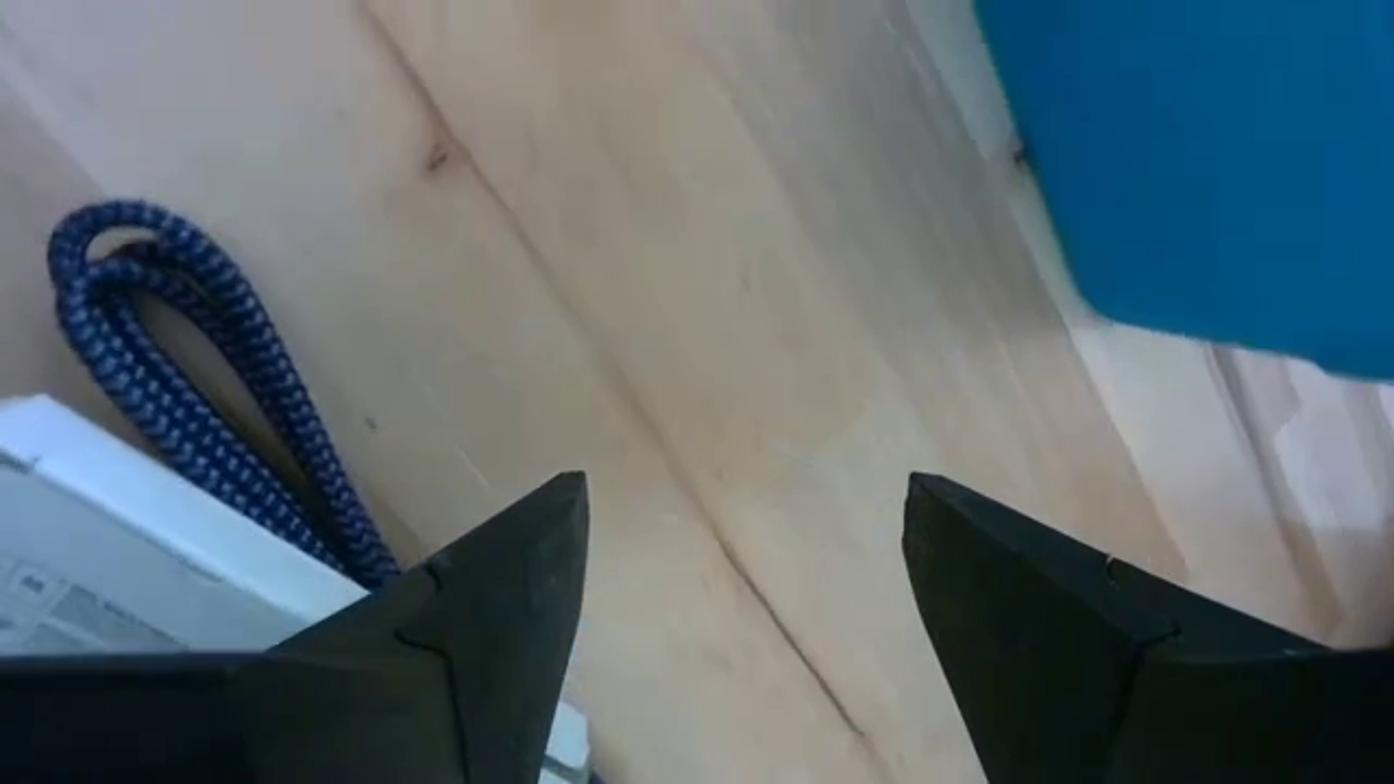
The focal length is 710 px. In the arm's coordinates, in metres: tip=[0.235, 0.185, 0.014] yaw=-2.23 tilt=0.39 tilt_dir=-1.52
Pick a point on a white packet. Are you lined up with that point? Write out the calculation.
White packet: pixel (109, 569)
Spot straight below the gripper: (708, 476)
Gap right in the picture ≈ -0.082 m
Gap up in the picture ≈ 0.003 m
Picture right, in the arm's axes = (cos(yaw), sin(yaw)) = (cos(-2.23), sin(-2.23)) = (-0.612, -0.790)
Picture up, in the arm's axes = (-sin(yaw), cos(yaw)) = (0.790, -0.612)
Move = gap right × picture right + gap up × picture up = -0.082 × (-0.612, -0.790) + 0.003 × (0.790, -0.612) = (0.053, 0.063) m
Target = tip + move = (0.235, 0.185) + (0.053, 0.063) = (0.288, 0.248) m
Distance to move = √(0.053² + 0.063²) = 0.082 m
Lined up (within 0.02 m)? 0.082 ≥ 0.02, so no
